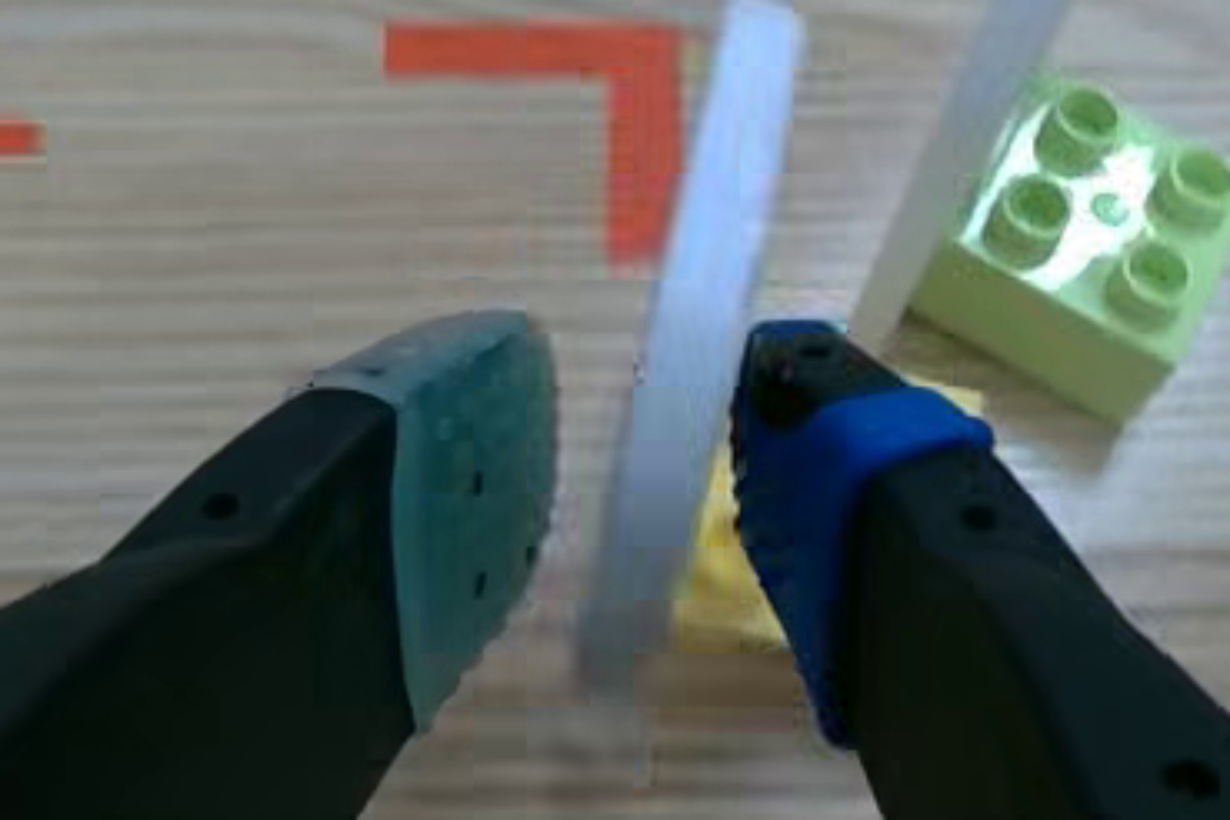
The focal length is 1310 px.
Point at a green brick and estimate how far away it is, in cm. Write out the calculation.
Position in the image: (1085, 258)
Endpoints: (1022, 369), (1159, 129)
Apparent size = √((1159 - 1022)² + (369 - 129)²) = 276 px
Actual size ≈ 3.5 cm
Depth = focal length · actual size / apparent size = 1310 · 3.5 / 276 = 16.6 cm
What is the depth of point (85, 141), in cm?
17.7
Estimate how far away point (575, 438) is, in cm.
16.5
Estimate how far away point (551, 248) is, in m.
0.18
